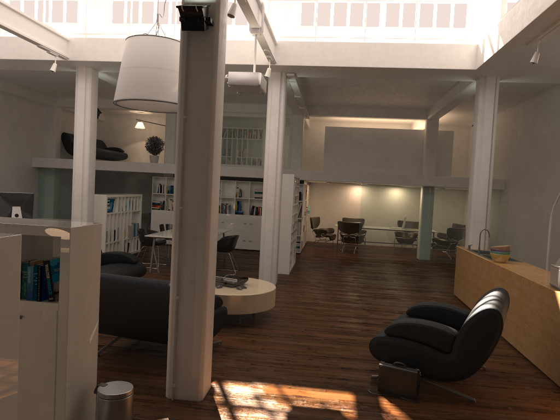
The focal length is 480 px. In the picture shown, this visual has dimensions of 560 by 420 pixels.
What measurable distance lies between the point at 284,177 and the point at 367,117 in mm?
5921

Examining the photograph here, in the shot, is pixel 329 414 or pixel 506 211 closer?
pixel 329 414

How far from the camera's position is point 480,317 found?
17.6 ft

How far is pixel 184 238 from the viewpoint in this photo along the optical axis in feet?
16.8

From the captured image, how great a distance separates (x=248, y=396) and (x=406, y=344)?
6.38 ft

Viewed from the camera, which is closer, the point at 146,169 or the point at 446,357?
the point at 446,357

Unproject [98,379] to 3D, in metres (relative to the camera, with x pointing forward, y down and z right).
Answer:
(5.62, 1.97, -2.11)

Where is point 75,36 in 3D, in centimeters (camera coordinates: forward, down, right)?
(1216, -434, -514)

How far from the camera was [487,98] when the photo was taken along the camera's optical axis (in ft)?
35.1

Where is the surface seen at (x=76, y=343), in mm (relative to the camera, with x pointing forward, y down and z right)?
(4200, 1158, -1760)

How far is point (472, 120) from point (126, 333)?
1655 centimetres

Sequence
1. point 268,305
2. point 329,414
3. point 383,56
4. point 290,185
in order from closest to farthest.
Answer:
point 329,414 → point 268,305 → point 383,56 → point 290,185

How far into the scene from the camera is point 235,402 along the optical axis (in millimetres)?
5222

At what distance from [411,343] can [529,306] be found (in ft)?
8.19

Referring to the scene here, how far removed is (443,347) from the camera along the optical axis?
5.58m

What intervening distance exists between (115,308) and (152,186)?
12285 millimetres

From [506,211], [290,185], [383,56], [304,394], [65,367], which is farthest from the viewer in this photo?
[506,211]

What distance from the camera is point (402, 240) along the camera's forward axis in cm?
1686

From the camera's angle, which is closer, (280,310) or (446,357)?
(446,357)

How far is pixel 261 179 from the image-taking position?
17.7m

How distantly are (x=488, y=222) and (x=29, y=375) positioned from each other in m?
9.66

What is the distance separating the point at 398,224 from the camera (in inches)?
663

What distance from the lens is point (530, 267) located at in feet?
27.5
